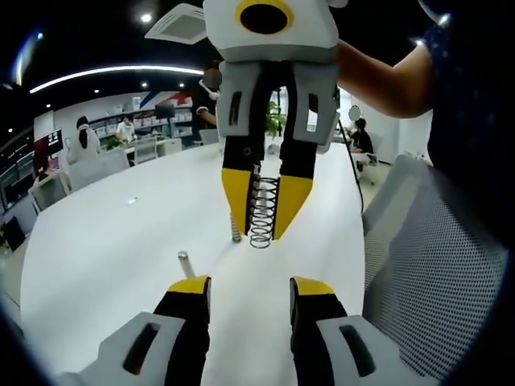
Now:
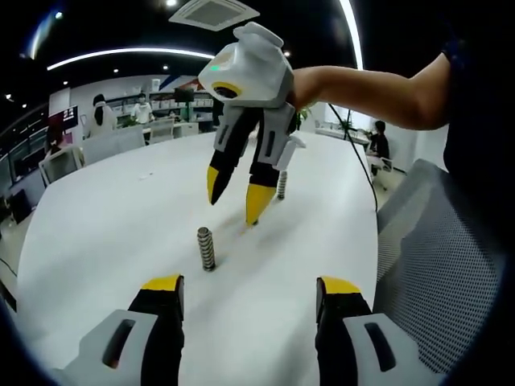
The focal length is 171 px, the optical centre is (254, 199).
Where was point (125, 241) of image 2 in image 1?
[119, 269]
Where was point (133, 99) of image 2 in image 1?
[116, 119]
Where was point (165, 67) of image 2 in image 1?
[144, 85]
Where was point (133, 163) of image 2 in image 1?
[119, 187]
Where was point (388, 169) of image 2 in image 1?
[373, 163]
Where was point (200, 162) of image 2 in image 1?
[184, 181]
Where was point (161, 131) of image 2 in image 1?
[145, 149]
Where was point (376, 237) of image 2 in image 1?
[362, 240]
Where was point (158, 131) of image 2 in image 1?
[143, 150]
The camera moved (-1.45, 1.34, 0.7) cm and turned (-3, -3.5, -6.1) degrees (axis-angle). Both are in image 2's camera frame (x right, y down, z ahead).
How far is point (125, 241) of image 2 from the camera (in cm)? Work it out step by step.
Same point in image 1: (119, 269)
Lens distortion: too large to triangulate
Depth ≈ 20.5 cm
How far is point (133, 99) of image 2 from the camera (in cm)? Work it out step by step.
Same point in image 1: (116, 119)
Lens distortion: too large to triangulate
Depth ≈ 315.8 cm
